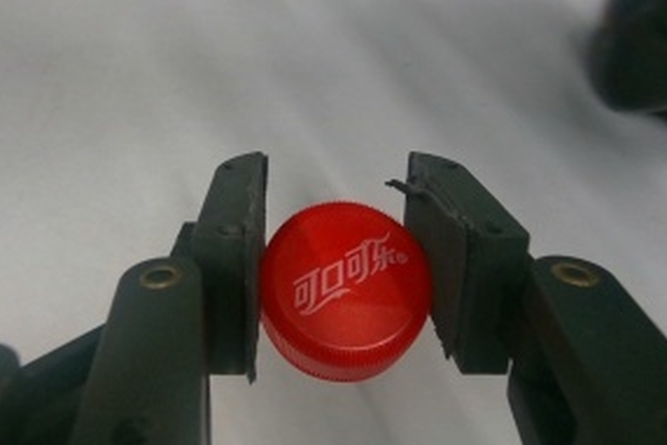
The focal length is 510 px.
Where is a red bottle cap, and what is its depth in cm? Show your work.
Pixel: (346, 290)
Edges: (346, 201), (346, 380)
Size in the image = 380 - 201 = 179 px
Physical size ≈ 3.0 cm
Distance from the camera = focal length × physical size / size in the image = 510 × 3.0 / 179 = 8.5 cm
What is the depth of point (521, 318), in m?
0.07
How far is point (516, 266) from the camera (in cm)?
7.4
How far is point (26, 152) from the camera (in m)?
0.15
